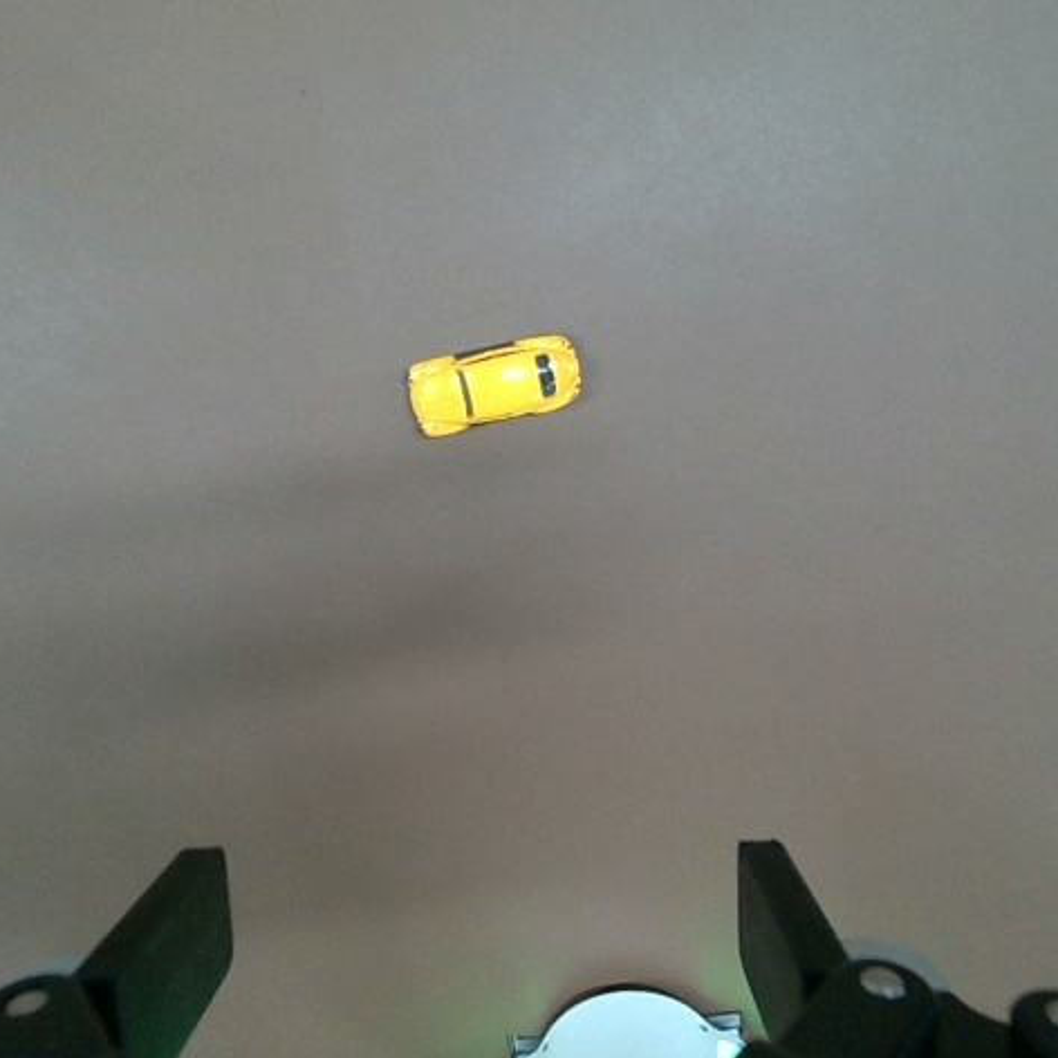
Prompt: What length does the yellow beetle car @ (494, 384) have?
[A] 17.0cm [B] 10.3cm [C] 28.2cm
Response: B

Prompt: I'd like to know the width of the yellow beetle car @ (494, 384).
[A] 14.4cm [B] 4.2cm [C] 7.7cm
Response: B

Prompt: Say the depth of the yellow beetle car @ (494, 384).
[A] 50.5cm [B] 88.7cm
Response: A

